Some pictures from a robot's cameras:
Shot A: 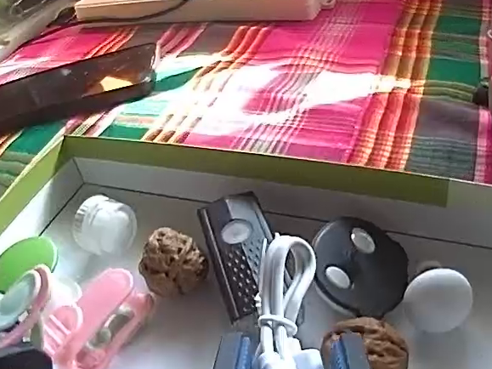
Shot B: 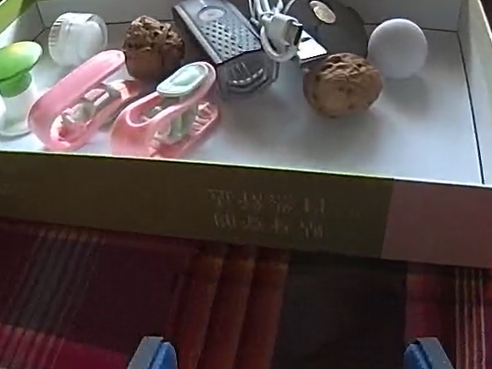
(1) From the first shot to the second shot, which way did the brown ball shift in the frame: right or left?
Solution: right
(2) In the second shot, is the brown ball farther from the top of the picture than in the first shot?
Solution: no
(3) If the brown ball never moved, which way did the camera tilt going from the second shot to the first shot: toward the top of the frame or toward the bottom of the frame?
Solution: toward the top of the frame
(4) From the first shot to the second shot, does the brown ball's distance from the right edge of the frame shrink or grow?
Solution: shrink
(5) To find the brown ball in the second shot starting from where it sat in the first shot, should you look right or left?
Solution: right
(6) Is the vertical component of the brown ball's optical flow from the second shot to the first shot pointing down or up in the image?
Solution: down
